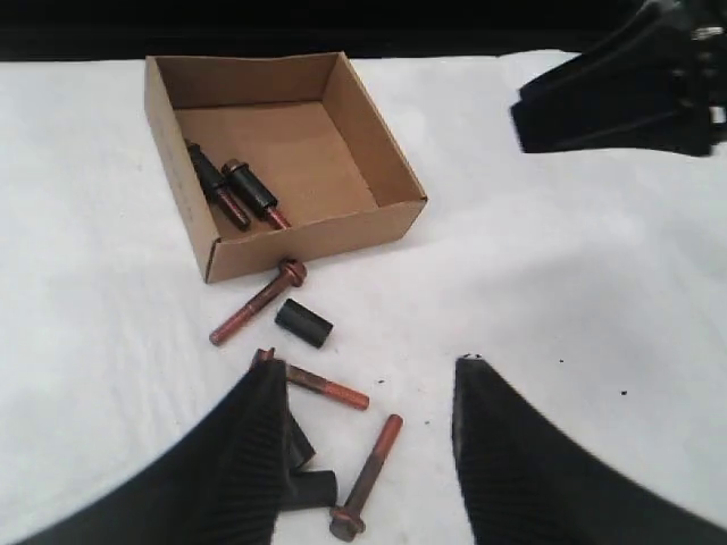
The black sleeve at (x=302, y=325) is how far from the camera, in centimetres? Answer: Approx. 34 centimetres.
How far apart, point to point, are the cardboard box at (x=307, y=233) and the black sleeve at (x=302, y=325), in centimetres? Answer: Approx. 6 centimetres.
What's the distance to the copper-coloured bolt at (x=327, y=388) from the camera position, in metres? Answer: Approx. 0.33 metres.
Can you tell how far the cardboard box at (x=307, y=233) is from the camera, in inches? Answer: Approx. 14 inches.
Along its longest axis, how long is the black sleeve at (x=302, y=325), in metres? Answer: Approx. 0.03 metres.
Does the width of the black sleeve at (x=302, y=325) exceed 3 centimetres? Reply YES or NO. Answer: NO.
